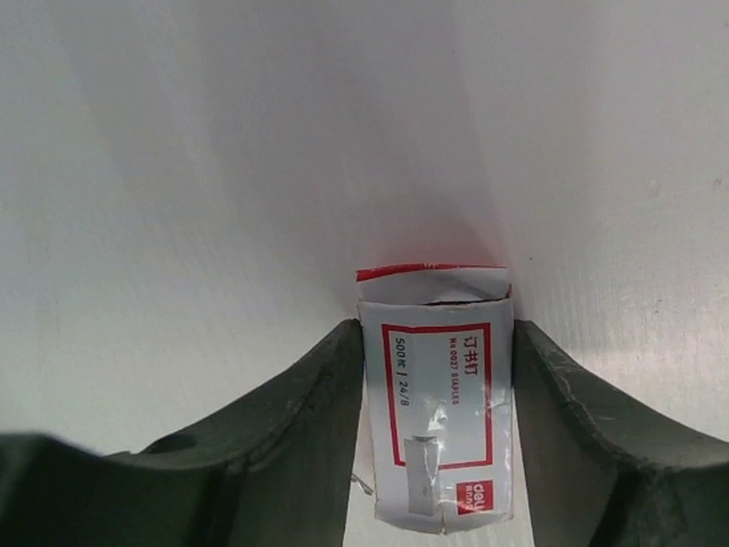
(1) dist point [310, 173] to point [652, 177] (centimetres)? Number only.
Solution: 8.3
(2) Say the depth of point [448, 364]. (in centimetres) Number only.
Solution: 13.7
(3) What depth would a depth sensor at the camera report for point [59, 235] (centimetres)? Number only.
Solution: 17.4
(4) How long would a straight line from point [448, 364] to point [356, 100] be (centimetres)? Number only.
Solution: 6.7
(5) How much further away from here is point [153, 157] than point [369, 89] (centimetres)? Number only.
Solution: 2.1
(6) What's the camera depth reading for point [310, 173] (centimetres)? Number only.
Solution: 14.8
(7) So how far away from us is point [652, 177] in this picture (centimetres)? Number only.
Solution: 12.5
